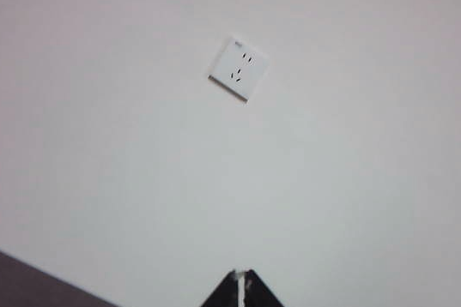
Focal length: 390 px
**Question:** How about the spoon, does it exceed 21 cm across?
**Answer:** I don't see the spoon anywhere in the frame.

